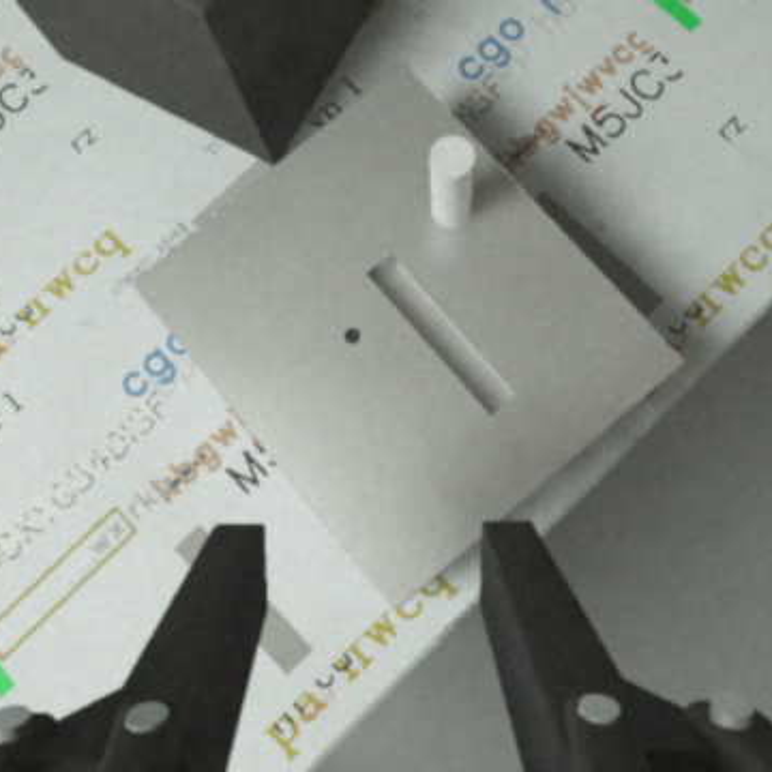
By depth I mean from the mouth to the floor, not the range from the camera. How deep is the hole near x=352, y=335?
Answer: approx. 0.8 centimeters
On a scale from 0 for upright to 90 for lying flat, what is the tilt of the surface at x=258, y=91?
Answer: approx. 0 degrees
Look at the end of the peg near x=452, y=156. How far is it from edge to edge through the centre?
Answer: approx. 1.1 centimeters
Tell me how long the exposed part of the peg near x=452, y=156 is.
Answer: approx. 3.4 centimeters
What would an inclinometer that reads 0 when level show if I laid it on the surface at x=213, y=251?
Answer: approx. 0 degrees
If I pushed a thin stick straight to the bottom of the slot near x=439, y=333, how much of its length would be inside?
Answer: approx. 0.7 centimeters
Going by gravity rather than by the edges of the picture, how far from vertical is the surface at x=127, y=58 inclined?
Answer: approx. 0 degrees
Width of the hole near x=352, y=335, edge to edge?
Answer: approx. 0.5 centimeters
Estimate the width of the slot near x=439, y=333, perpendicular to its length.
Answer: approx. 0.9 centimeters
